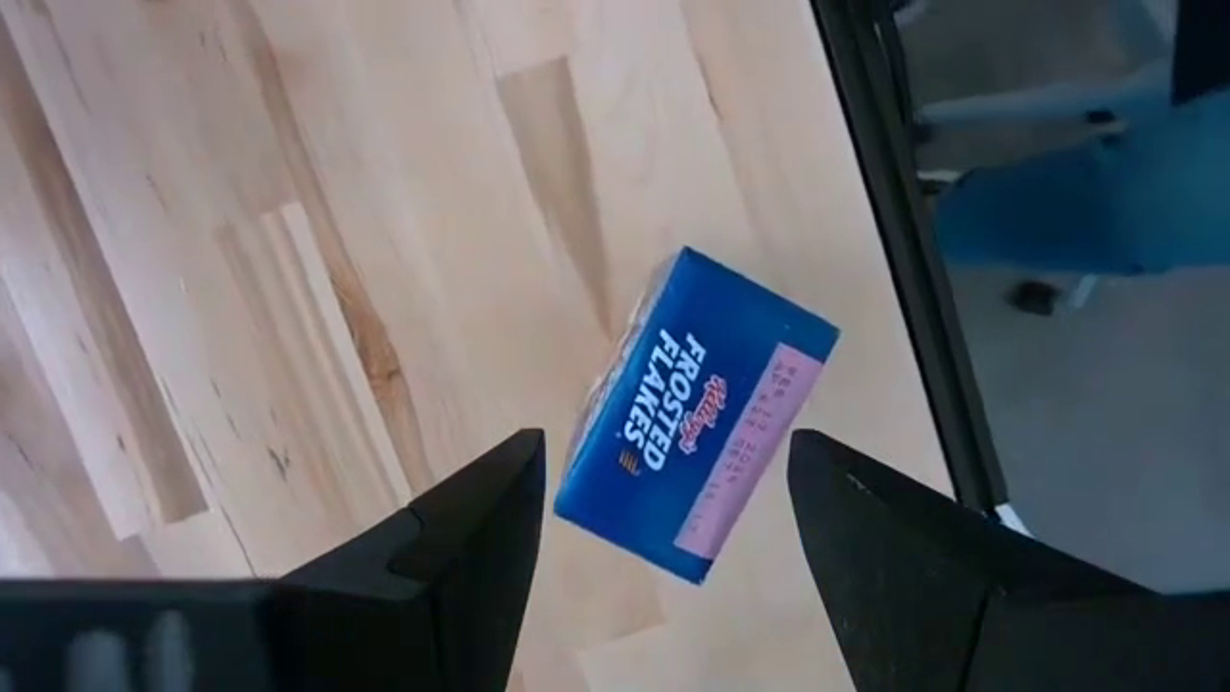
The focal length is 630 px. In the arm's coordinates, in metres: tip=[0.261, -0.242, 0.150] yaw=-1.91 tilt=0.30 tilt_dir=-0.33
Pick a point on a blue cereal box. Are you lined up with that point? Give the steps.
Blue cereal box: pixel (696, 412)
Going straight down, the gripper lands at: (663, 425)
Error right in the picture ≈ 0.008 m
Error up in the picture ≈ 0.004 m
Picture right, in the arm's axes = (cos(yaw), sin(yaw)) = (cos(-1.91), sin(-1.91)) = (-0.333, -0.943)
Picture up, in the arm's axes = (-sin(yaw), cos(yaw)) = (0.943, -0.333)
Move = error right * picture right + error up * picture up = 0.008 * (-0.333, -0.943) + 0.004 * (0.943, -0.333) = (0.001, -0.009) m
New position = tip + move = (0.261, -0.242) + (0.001, -0.009) = (0.262, -0.251) m
Length of the move = sqrt(0.001^2 + (-0.009)^2) = 0.009 m
Lined up (within 0.02 m)? 0.009 < 0.02, so yes
